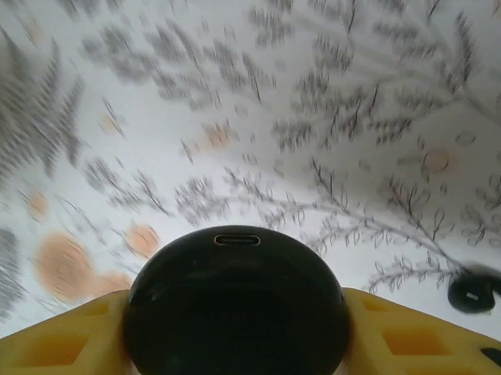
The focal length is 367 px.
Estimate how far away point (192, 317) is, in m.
0.075
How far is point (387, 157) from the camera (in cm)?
15.4
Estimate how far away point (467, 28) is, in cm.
14.2
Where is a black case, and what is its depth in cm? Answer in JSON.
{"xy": [237, 307], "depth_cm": 7.4}
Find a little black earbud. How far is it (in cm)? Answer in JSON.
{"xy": [475, 290], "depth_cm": 14.1}
